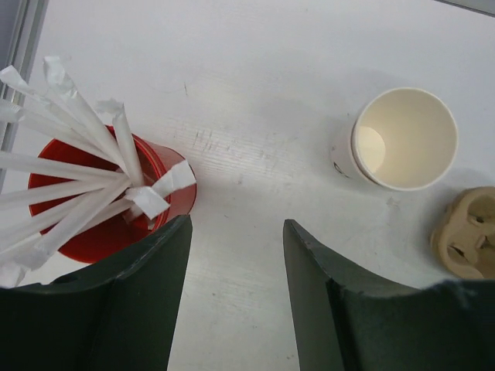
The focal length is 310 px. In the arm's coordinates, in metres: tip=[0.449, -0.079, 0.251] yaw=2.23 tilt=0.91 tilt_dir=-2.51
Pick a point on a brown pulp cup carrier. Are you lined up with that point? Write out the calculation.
Brown pulp cup carrier: pixel (473, 232)
Going straight down, the gripper lands at: (237, 206)
Gap right in the image ≈ 0.289 m
Gap up in the image ≈ -0.029 m
Image right, in the arm's axes = (cos(yaw), sin(yaw)) = (cos(2.23), sin(2.23)) = (-0.612, 0.790)
Image up, in the arm's axes = (-sin(yaw), cos(yaw)) = (-0.790, -0.612)
Move = gap right * image right + gap up * image up = 0.289 * (-0.612, 0.790) + (-0.029) * (-0.790, -0.612) = (-0.154, 0.246) m
New position = tip + move = (0.449, -0.079) + (-0.154, 0.246) = (0.295, 0.167) m
Length of the move = sqrt((-0.154)^2 + 0.246^2) = 0.290 m
Lined up (within 0.02 m)? 0.290 >= 0.02, so no
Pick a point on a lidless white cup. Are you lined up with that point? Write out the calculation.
Lidless white cup: pixel (406, 139)
Going straight down, the gripper lands at: (237, 206)
Gap right in the image ≈ 0.172 m
Gap up in the image ≈ 0.072 m
Image right, in the arm's axes = (cos(yaw), sin(yaw)) = (cos(2.23), sin(2.23)) = (-0.612, 0.790)
Image up, in the arm's axes = (-sin(yaw), cos(yaw)) = (-0.790, -0.612)
Move = gap right * image right + gap up * image up = 0.172 * (-0.612, 0.790) + 0.072 * (-0.790, -0.612) = (-0.162, 0.092) m
New position = tip + move = (0.449, -0.079) + (-0.162, 0.092) = (0.287, 0.013) m
Length of the move = sqrt((-0.162)^2 + 0.092^2) = 0.186 m
Lined up (within 0.02 m)? 0.186 >= 0.02, so no
